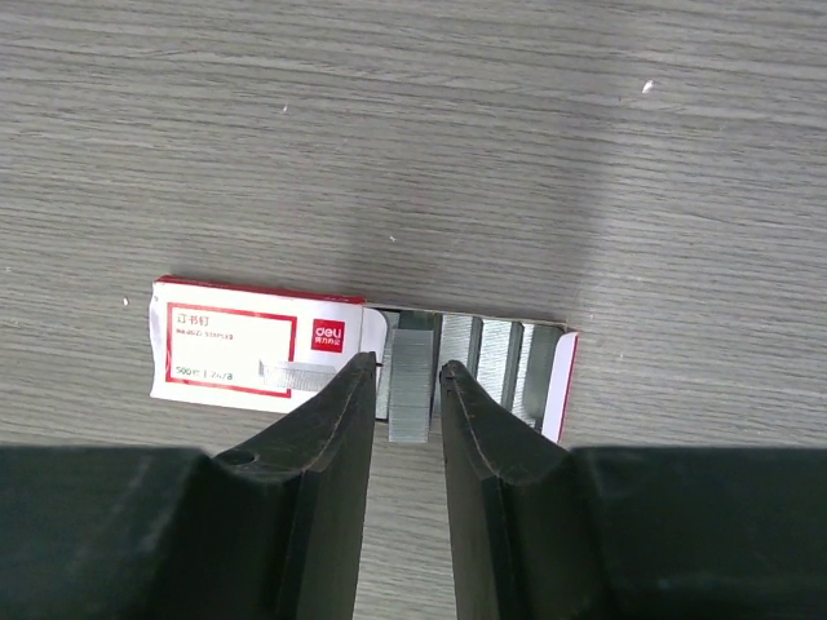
gripper advance to level with the open pink-and-white box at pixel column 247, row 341: 0.013 metres.
fingertip-to-longer staple strip distance: 0.010 metres.
end effector lateral offset to the open pink-and-white box: Left: 0.051 metres.
